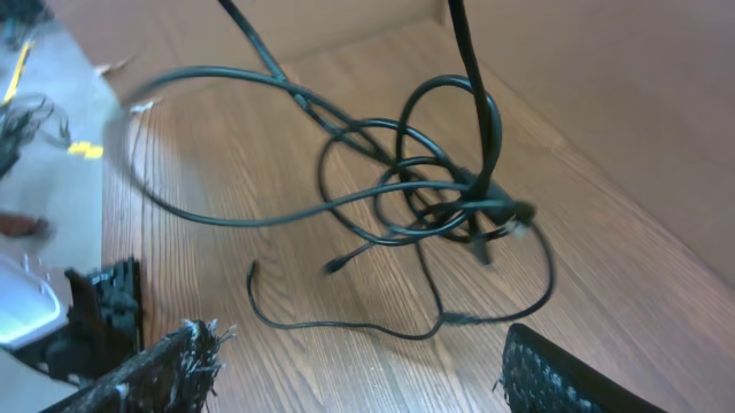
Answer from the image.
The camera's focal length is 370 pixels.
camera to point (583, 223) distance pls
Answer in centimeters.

56.0 cm

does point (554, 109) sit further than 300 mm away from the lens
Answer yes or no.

Yes

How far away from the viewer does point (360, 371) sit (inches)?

18.3 in

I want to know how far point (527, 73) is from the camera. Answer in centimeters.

69.6 cm

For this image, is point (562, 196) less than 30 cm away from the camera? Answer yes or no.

No

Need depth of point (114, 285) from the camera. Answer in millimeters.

548 mm

